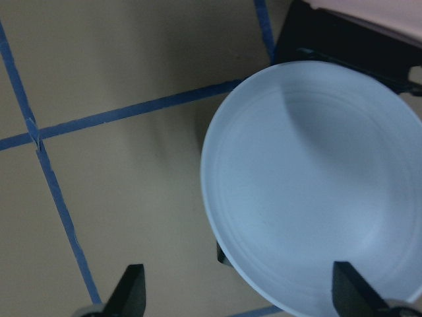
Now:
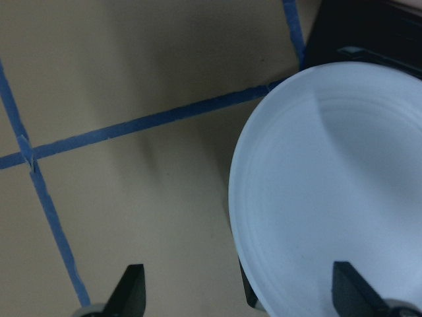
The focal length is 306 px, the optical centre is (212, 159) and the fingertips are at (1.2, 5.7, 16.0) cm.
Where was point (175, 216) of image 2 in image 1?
[162, 192]
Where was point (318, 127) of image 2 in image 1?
[284, 116]
